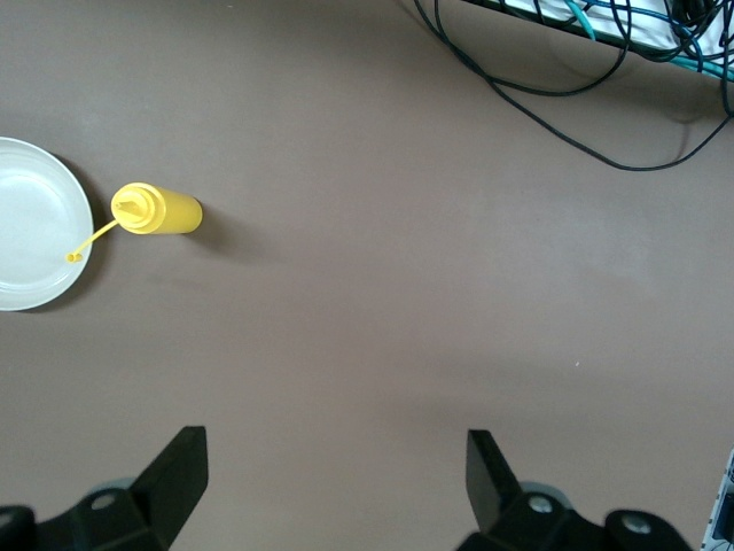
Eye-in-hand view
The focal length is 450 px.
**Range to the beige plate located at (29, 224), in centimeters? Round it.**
Around 52 centimeters.

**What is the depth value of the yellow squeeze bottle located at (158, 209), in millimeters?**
Around 418 millimeters.

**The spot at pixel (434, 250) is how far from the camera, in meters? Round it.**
Around 0.58 meters.

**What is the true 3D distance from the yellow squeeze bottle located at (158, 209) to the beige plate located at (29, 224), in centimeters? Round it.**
Around 23 centimeters.

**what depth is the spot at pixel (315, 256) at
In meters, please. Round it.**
Around 0.56 meters.

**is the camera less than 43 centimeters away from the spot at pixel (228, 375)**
No.

